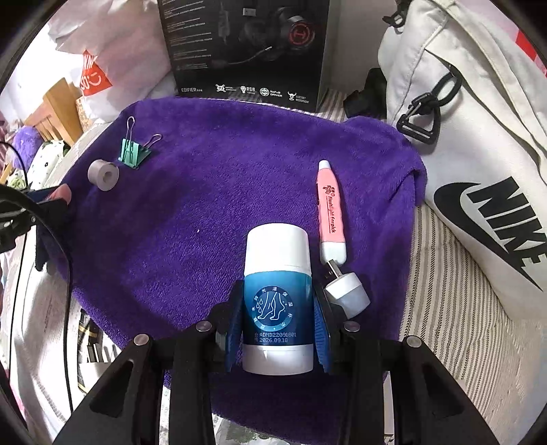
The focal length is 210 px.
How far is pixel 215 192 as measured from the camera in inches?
6.31

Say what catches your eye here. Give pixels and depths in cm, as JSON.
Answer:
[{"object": "pink pen", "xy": [330, 212], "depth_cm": 13.9}, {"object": "stick tube", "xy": [278, 294], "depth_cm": 9.2}]

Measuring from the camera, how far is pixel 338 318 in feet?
0.273

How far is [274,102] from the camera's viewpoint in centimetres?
22.5

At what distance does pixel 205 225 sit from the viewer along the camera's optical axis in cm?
14.7

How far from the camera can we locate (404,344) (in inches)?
2.49

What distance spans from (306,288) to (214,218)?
0.283ft

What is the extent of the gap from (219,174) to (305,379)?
16.4 cm

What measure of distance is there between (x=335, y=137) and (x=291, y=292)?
0.429 feet

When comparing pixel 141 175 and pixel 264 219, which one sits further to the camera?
pixel 141 175

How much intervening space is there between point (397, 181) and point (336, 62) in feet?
0.731

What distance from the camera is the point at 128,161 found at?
17.6 cm

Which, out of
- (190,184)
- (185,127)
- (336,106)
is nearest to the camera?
(190,184)

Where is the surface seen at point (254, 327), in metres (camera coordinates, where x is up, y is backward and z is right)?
(-0.044, -0.090, -0.011)

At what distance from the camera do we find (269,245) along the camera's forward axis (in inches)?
4.08

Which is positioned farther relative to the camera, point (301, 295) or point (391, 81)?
point (391, 81)

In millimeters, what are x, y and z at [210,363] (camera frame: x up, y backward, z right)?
(-48, -64, -25)

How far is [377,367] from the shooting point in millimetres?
53
